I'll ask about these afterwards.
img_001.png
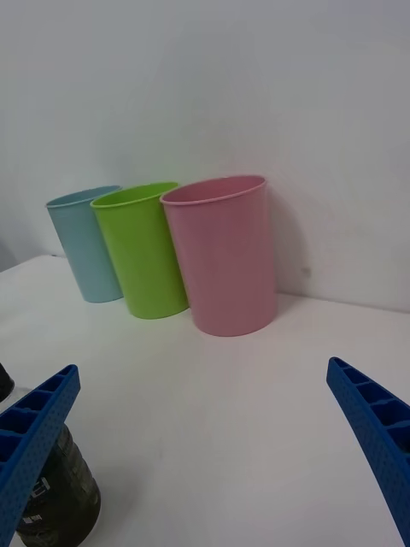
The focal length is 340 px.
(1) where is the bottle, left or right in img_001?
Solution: left
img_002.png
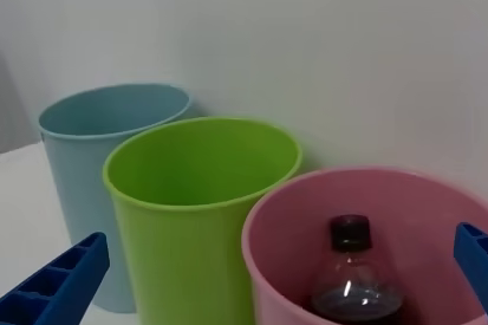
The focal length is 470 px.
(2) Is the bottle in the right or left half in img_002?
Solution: right
